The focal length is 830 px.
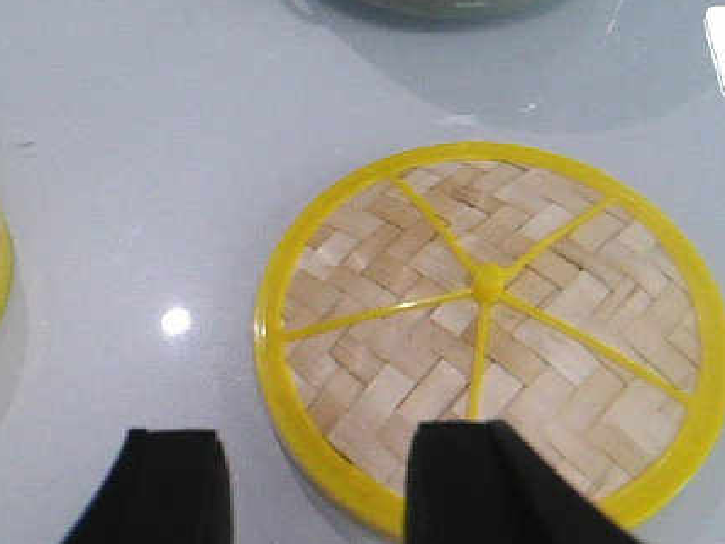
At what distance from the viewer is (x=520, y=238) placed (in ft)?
1.340

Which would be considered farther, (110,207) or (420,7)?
(420,7)

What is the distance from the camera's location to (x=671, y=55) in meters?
0.531

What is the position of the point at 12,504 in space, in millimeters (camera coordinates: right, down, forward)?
(-158, 105, 370)

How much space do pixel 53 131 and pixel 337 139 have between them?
0.573ft

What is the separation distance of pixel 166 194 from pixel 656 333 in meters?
0.268

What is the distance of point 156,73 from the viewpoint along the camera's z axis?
0.527 m

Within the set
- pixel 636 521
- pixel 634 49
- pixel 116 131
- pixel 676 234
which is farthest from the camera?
pixel 634 49

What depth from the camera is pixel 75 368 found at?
0.409m

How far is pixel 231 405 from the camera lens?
398 mm

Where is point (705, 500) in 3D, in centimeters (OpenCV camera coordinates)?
(14.7, 9.8, 37.6)

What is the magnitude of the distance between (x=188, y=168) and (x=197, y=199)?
0.024m

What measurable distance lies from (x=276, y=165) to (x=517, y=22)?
0.192 metres

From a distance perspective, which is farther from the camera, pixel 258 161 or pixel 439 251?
pixel 258 161

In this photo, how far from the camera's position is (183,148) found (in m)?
0.491

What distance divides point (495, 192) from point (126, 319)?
201mm

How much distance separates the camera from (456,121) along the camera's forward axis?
0.502 metres

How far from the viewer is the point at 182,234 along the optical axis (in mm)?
456

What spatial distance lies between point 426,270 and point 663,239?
12.2cm

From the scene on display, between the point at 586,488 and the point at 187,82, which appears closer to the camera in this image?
the point at 586,488

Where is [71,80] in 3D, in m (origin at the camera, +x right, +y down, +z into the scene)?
(-0.186, -0.123, 0.524)

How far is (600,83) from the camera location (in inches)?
20.39

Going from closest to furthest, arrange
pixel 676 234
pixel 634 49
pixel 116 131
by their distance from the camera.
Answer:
1. pixel 676 234
2. pixel 116 131
3. pixel 634 49
